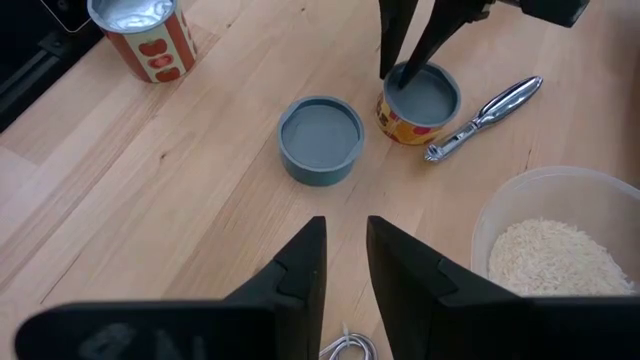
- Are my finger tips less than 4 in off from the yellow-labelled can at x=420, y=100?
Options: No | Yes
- No
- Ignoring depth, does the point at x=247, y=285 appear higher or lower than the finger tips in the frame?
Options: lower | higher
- lower
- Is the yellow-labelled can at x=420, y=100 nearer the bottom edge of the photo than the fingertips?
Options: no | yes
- no
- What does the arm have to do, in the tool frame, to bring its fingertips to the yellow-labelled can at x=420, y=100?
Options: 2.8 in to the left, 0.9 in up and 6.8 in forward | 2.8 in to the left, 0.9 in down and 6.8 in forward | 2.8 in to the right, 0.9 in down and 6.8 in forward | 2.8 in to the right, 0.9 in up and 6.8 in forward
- 2.8 in to the right, 0.9 in up and 6.8 in forward
